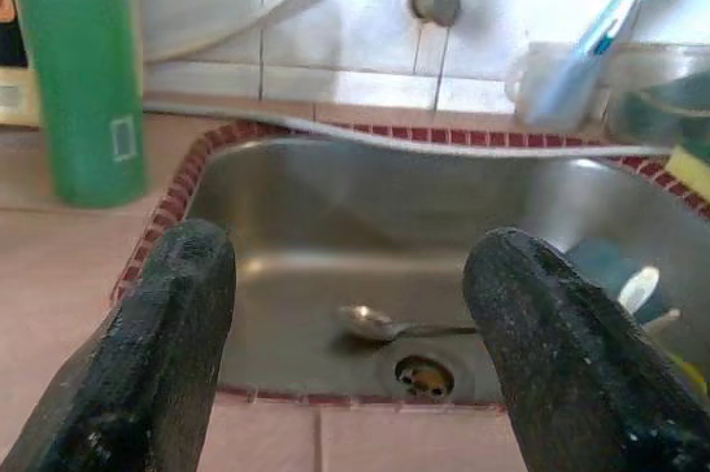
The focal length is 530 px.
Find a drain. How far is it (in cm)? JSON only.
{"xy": [422, 377], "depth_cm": 45.9}
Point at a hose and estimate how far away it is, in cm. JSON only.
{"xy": [282, 0], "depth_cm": 51.0}
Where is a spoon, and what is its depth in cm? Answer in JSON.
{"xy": [382, 323], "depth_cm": 49.1}
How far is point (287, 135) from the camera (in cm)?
49.6
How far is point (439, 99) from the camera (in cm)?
57.2
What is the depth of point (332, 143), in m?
0.497
